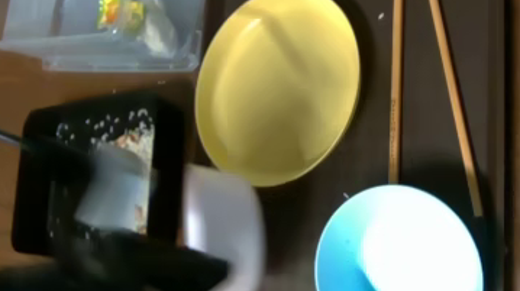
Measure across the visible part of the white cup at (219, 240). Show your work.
Real size: about 5.9 cm
Edge pixels: (184, 240), (264, 240)
Size in pixels = 264 - 184 = 80 px
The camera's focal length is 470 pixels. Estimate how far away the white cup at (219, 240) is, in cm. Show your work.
Distance from the camera = focal length * real size / size in pixels = 470 * 5.9 / 80 = 34.7 cm
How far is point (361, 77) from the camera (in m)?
0.397
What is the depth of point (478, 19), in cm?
35.0
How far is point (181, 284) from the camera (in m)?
0.308
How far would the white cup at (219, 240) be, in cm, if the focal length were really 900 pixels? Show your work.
Distance from the camera = focal length * real size / size in pixels = 900 * 5.9 / 80 = 66.4 cm
